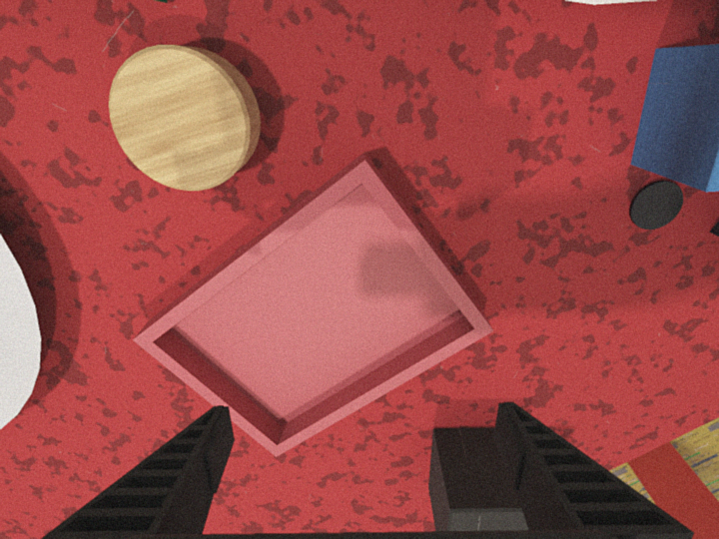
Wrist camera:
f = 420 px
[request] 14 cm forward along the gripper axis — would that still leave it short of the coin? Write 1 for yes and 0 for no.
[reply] 0
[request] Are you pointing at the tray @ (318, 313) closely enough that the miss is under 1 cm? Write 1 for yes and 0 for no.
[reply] 0
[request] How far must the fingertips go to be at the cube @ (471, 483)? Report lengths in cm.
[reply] 11.6 cm
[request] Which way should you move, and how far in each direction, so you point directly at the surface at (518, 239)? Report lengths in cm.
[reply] right by 7.1 cm, then up by 2.9 cm
